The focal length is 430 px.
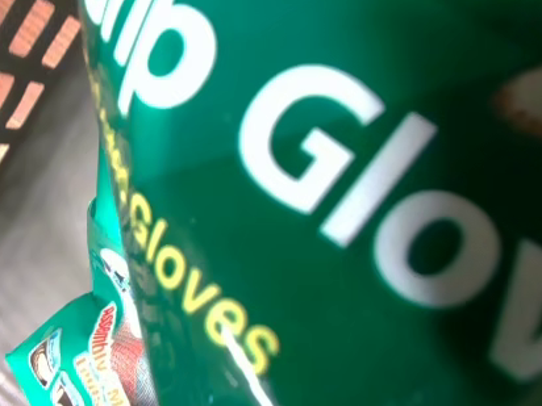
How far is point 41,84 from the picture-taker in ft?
0.663

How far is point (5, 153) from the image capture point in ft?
0.692

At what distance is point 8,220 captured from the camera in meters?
0.235

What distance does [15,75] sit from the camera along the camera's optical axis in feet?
0.599

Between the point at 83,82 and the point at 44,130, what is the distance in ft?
0.110

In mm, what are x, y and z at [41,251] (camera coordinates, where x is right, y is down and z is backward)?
(-132, 28, -240)

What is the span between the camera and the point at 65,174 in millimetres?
231

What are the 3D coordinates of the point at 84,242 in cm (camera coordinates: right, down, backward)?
(-10.6, 2.2, -23.8)

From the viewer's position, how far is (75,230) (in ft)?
0.778

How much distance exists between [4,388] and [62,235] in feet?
0.354

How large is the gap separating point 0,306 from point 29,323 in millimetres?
20

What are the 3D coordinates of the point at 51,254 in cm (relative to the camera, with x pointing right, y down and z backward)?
(-12.6, 3.0, -24.0)

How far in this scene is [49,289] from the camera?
24.4 cm

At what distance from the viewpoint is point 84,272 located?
24.2cm

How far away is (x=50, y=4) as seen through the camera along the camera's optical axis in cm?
17.4
